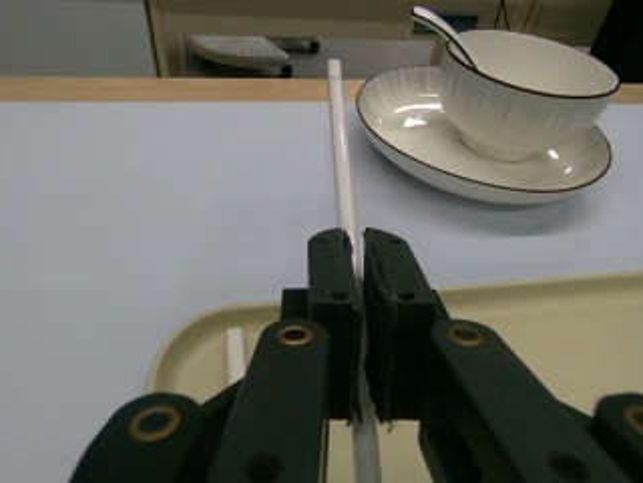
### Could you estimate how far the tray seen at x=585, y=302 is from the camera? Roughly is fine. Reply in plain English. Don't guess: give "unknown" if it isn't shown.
Its depth is about 23 centimetres.

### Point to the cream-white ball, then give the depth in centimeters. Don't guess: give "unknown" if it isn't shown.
unknown

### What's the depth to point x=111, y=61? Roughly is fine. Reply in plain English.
It's about 124 centimetres away.

